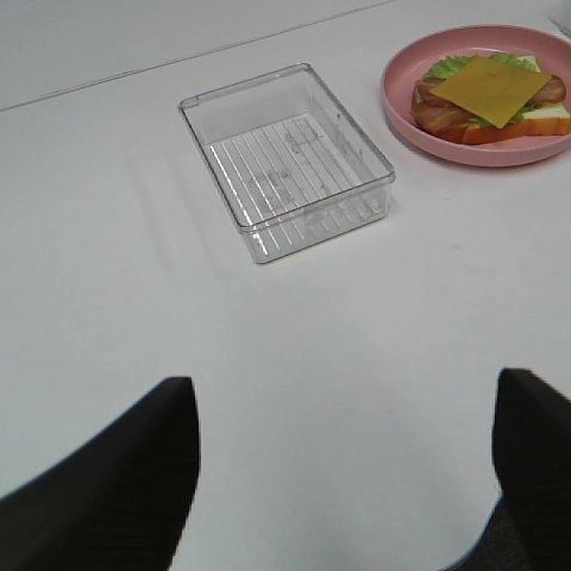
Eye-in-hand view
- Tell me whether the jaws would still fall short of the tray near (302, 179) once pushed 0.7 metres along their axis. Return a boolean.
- False
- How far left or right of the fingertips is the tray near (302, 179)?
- Around 0.030 metres left.
